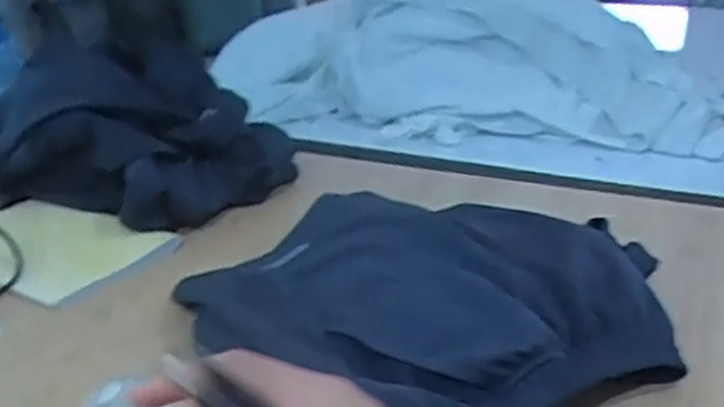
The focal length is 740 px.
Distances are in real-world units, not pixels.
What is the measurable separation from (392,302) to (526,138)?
675 mm

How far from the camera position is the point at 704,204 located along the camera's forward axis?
929 millimetres

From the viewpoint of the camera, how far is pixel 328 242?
69.7 centimetres

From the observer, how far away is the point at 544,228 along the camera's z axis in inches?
28.44

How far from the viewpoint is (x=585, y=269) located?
64.0 centimetres

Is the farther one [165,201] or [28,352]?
[165,201]

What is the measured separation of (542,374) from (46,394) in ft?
1.280

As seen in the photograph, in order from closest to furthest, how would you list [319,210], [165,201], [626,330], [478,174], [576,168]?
1. [626,330]
2. [319,210]
3. [165,201]
4. [478,174]
5. [576,168]

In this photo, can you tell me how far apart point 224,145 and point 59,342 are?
344 millimetres

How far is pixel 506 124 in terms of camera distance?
1.180 meters

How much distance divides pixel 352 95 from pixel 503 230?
0.653 metres

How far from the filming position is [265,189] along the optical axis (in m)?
1.007

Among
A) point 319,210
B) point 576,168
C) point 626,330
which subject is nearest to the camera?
point 626,330

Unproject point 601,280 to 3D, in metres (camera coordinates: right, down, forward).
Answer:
(0.208, 0.067, 0.635)

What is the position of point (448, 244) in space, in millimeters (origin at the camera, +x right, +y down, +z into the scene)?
(81, 39, 692)

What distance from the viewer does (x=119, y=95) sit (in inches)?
38.72

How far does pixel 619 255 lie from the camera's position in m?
0.702

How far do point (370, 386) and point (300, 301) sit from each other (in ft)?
0.394

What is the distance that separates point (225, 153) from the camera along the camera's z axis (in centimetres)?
92.2

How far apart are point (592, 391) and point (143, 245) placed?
1.674 ft

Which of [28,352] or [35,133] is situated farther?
[35,133]

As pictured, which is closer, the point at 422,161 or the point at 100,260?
the point at 100,260

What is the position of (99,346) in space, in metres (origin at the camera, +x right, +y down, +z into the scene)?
(-0.233, 0.127, 0.651)
